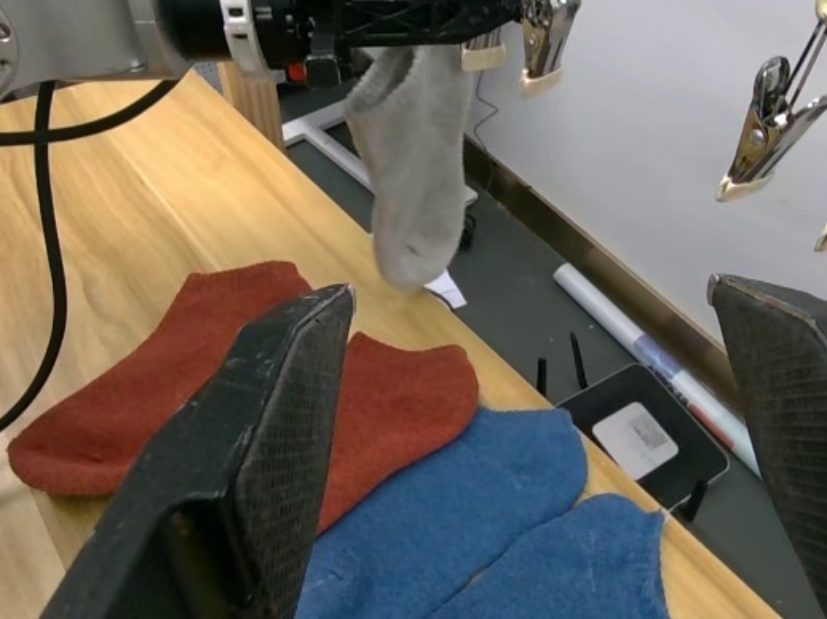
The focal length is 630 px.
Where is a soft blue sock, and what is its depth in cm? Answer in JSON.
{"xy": [407, 548], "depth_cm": 28.9}
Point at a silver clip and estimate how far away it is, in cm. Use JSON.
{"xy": [773, 125], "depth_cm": 20.3}
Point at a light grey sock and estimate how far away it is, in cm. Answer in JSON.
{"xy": [407, 107], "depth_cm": 30.0}
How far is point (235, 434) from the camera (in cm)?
6.4
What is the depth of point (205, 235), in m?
0.432
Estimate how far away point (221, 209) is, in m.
0.452
